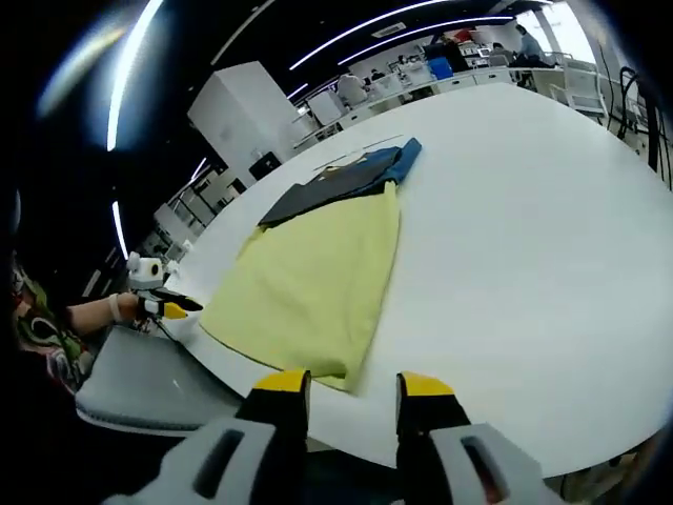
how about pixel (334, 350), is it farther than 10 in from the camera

No.

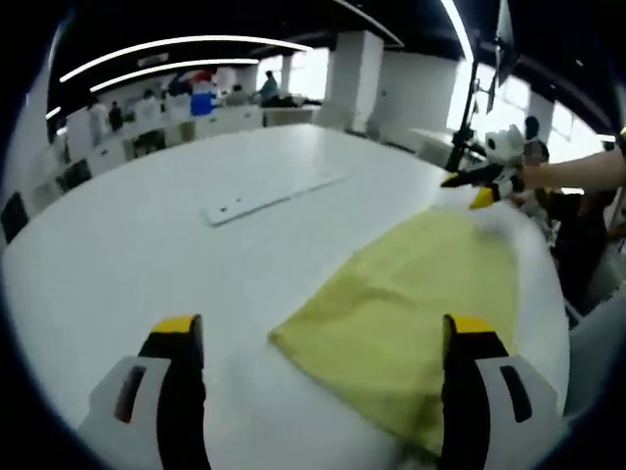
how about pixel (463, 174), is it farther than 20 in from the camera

No.

